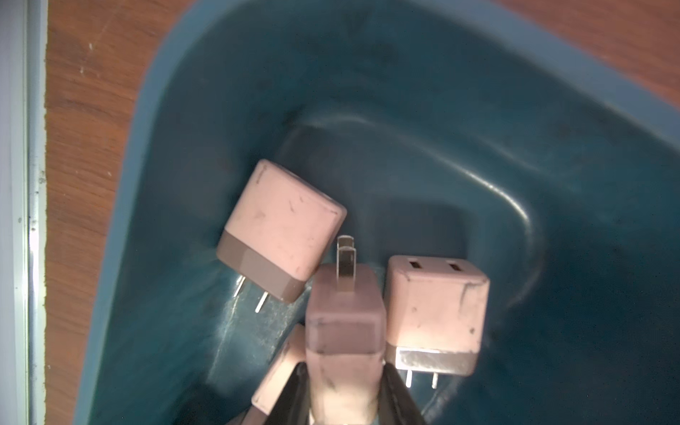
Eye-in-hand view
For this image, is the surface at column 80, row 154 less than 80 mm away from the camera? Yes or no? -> No
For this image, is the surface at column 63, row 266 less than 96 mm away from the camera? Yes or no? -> No
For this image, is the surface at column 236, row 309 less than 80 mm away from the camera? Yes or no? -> No
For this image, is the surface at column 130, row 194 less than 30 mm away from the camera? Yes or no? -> No
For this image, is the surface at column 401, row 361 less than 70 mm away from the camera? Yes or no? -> No
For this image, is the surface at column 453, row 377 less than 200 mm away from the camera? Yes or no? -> Yes
